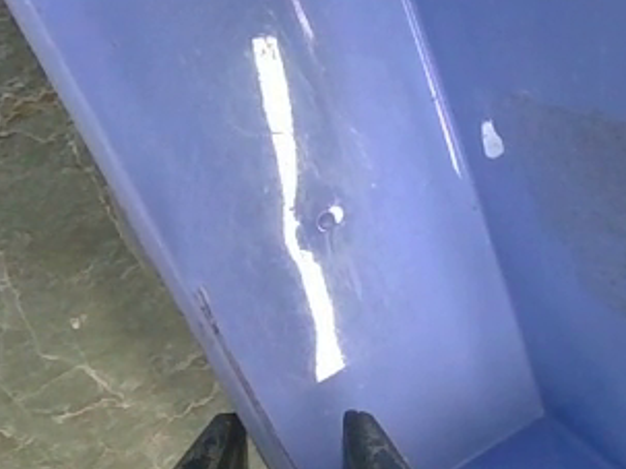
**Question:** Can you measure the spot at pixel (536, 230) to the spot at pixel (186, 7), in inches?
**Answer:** About 3.2 inches, straight-line.

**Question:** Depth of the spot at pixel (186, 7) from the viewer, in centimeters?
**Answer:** About 16.6 centimeters from the camera.

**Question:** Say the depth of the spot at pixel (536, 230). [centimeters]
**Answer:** I'd say 18.3 centimeters.

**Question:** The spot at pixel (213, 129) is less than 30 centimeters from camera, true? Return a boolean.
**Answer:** true

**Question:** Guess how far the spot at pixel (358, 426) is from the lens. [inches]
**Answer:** Its depth is about 5.3 inches.

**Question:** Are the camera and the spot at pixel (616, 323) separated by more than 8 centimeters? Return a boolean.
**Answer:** true

